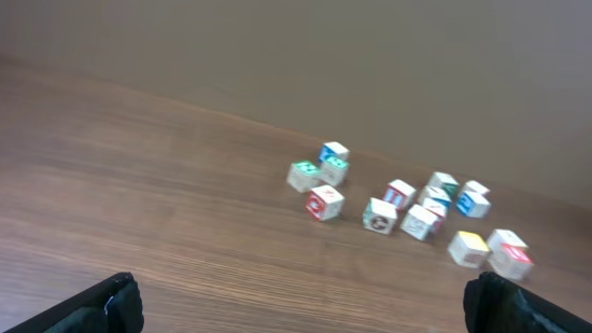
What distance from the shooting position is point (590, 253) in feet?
1.775

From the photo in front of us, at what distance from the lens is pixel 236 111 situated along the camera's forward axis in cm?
61.6

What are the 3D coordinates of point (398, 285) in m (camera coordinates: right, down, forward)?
(0.108, 0.124, 0.361)

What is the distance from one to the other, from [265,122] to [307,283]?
35.4 cm

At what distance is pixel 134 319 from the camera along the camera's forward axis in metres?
0.095

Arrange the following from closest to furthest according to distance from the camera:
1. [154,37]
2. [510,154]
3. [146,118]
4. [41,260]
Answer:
[41,260] → [146,118] → [154,37] → [510,154]

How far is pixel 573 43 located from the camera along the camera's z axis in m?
0.551

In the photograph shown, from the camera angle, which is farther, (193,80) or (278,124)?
(278,124)

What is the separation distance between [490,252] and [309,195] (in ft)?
0.848

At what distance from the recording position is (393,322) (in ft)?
1.041

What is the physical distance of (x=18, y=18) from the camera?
0.546 metres

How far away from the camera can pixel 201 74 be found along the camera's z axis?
1.919 ft

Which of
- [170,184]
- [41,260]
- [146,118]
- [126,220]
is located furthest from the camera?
[146,118]

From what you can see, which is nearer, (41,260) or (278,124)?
(41,260)

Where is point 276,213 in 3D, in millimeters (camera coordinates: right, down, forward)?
(-23, 55, 410)

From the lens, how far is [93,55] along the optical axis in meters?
0.572

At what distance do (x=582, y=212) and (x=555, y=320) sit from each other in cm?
81.8

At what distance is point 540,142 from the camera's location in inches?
25.17

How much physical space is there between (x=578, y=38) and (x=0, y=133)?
822mm

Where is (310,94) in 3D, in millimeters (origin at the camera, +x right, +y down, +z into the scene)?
(25, -124, 600)

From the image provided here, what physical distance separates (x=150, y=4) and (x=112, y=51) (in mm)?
100

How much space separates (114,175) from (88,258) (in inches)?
4.89

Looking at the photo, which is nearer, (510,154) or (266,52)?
(266,52)
